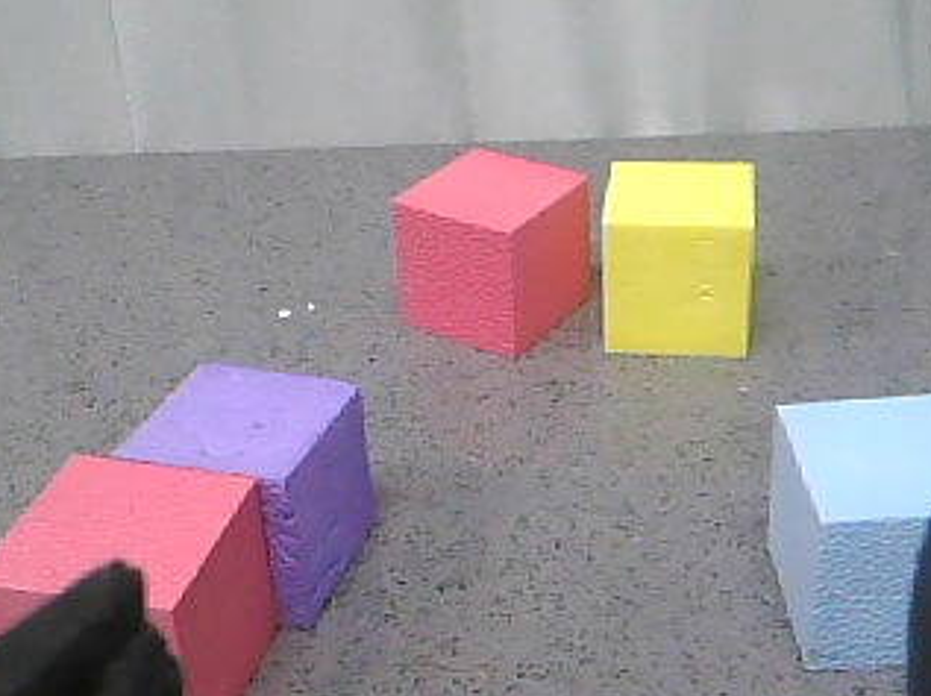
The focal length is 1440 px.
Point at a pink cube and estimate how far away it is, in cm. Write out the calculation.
Location: (183, 524)
Opposite edges: (32, 500), (264, 650)
Apparent span = √((264 - 32)² + (650 - 500)²) = 276 px
Physical span ≈ 8.3 cm
Distance from the camera = focal length × physical span / apparent span = 1440 × 8.3 / 276 = 43.3 cm
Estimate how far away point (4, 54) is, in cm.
76.5
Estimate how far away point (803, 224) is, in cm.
70.2
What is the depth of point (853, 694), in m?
0.436
